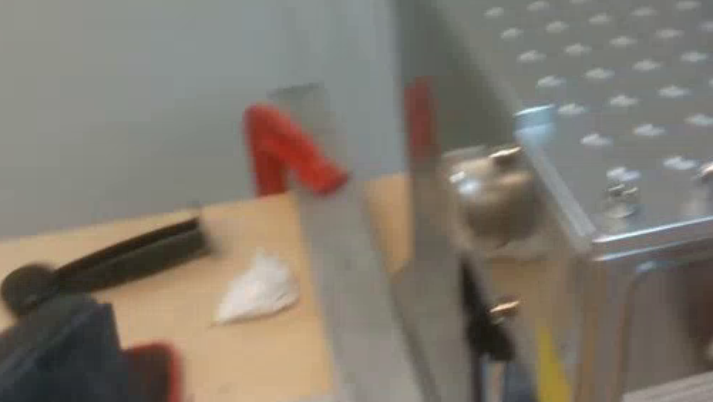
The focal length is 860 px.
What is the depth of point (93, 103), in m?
0.80
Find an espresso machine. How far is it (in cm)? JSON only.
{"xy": [652, 64], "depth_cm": 29.0}
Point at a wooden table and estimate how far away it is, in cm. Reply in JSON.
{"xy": [254, 349], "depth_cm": 60.1}
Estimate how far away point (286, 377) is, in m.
0.58
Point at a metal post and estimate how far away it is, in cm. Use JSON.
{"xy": [353, 307], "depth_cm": 56.7}
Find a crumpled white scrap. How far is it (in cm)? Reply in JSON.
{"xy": [261, 285], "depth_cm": 61.7}
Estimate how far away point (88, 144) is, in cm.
81.4
